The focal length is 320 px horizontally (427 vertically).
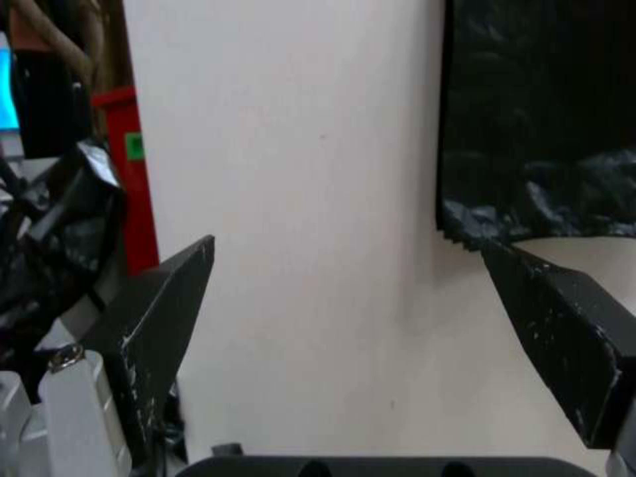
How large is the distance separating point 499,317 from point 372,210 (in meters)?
0.22

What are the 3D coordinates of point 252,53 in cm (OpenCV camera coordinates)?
(-9.3, -19.7, 44.7)

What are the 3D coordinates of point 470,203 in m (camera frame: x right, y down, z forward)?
(0.186, -0.036, 0.396)

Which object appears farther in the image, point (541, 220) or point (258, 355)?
point (258, 355)

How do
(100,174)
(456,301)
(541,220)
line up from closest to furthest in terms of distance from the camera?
(541,220) < (456,301) < (100,174)

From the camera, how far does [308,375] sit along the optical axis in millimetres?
528

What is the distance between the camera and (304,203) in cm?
47.6

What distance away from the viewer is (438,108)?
43.4cm

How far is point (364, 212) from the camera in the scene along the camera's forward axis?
0.47m

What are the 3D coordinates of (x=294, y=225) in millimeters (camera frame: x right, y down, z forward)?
(-37, -19, 484)

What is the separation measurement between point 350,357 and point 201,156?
32.7 cm

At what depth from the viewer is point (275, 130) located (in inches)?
18.19

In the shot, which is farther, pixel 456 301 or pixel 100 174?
pixel 100 174

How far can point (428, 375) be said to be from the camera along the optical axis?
50.7 centimetres

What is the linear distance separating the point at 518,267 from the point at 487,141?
32.7 cm

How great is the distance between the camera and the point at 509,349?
0.48 metres

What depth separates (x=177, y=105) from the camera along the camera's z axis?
0.47 metres

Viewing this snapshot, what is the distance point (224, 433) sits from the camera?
1.853ft

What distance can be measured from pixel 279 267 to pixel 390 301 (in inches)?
6.84

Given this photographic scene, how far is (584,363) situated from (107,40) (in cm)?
108.2

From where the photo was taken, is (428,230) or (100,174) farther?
(100,174)

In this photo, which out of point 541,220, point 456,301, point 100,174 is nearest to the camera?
point 541,220

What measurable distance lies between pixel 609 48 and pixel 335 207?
0.34 m
